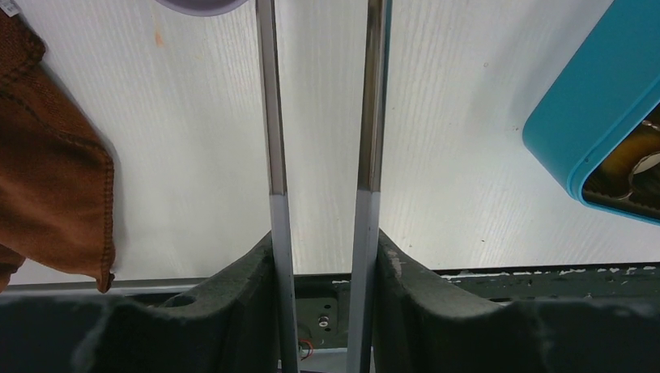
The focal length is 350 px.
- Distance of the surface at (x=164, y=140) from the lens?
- 0.223 m.
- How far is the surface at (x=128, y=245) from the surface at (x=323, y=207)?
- 0.161 m.
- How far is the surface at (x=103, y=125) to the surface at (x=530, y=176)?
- 0.291 m.
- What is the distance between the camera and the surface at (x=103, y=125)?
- 0.215 m.
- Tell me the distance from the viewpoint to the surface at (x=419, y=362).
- 0.061 m.
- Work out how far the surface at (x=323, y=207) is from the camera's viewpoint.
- 0.264 m.
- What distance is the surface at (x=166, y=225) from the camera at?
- 0.268 m.
